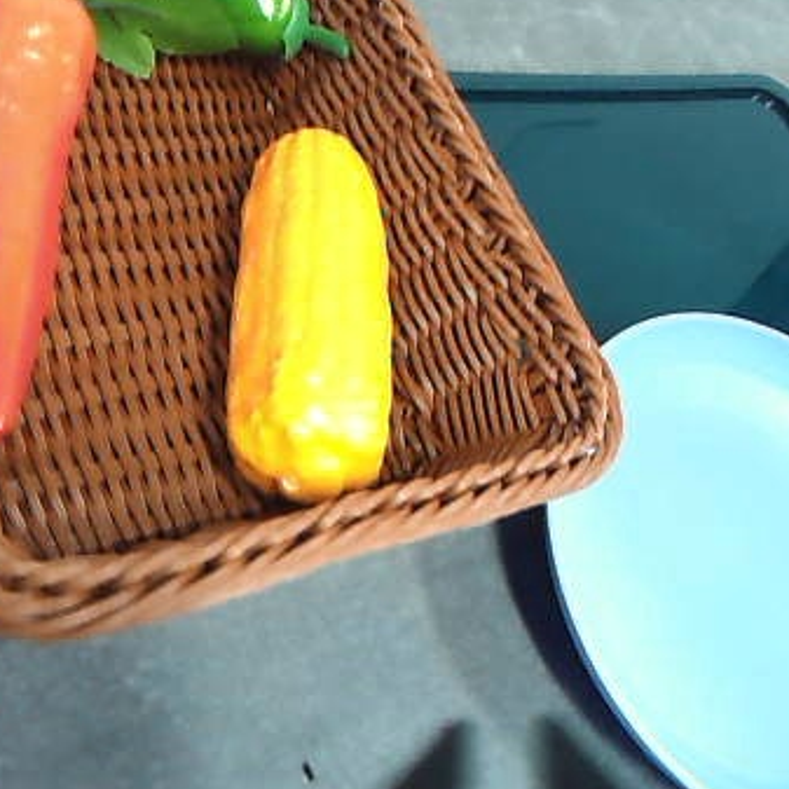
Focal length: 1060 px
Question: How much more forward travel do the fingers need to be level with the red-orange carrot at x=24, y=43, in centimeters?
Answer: 21 cm forward.

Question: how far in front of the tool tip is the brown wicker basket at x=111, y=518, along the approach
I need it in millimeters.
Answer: Around 157 mm to go.

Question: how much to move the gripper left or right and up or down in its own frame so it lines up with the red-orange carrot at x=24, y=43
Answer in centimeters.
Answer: The gripper should go 13 cm to the left and 8 cm up.

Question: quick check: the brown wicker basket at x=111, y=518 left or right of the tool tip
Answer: Left, judging by the image.

